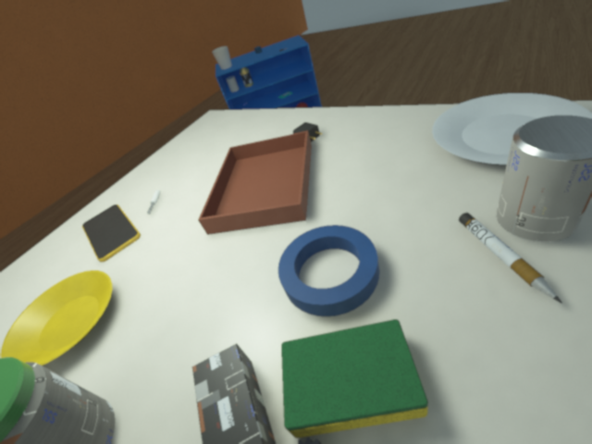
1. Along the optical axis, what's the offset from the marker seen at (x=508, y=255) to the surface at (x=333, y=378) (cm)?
approximately -5.6 cm
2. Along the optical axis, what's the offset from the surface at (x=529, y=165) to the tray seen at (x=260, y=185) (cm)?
approximately 26.3 cm
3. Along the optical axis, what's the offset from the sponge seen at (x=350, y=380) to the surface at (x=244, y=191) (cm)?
approximately 29.1 cm
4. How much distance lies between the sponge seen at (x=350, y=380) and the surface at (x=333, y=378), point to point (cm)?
approximately 1.4 cm
